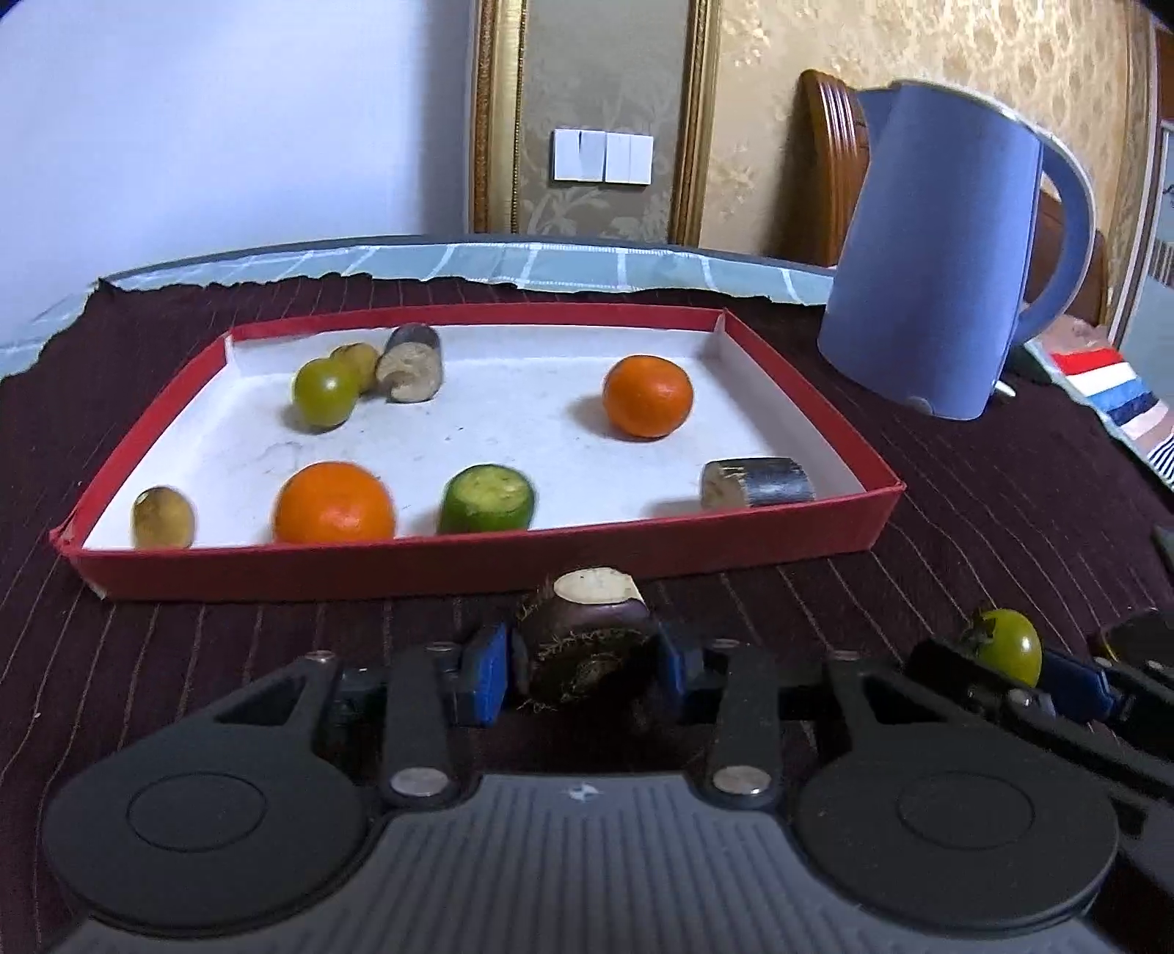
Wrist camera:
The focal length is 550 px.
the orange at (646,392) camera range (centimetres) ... 24.0
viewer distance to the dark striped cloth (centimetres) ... 23.3
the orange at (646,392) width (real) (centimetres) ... 4.1
